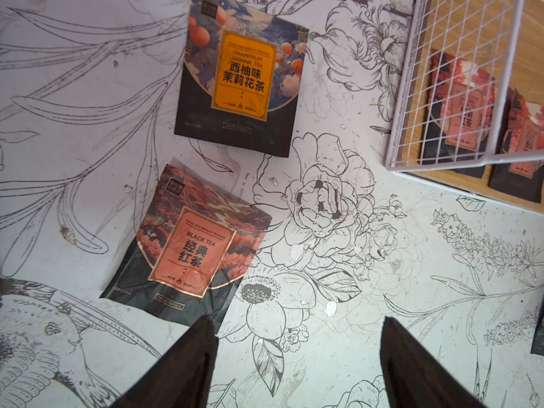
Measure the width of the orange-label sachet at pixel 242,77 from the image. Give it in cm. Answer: 3.8 centimeters
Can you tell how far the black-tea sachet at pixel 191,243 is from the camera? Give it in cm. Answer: 15.3 centimeters
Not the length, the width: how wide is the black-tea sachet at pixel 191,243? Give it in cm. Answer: 7.4 centimeters
